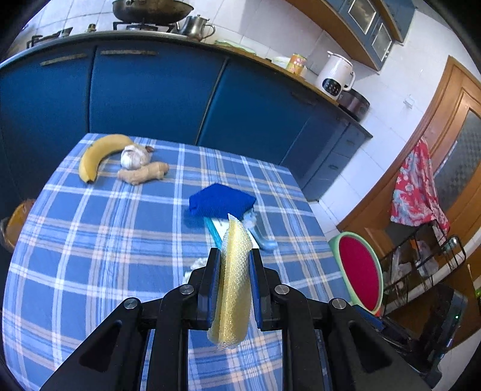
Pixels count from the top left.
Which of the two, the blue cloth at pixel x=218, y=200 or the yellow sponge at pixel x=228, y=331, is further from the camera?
The blue cloth

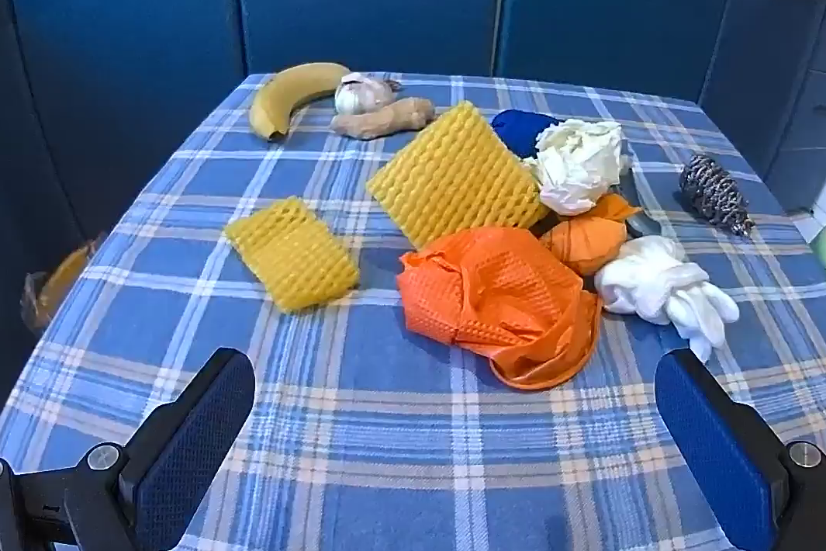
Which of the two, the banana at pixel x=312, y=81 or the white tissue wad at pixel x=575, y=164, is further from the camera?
The banana

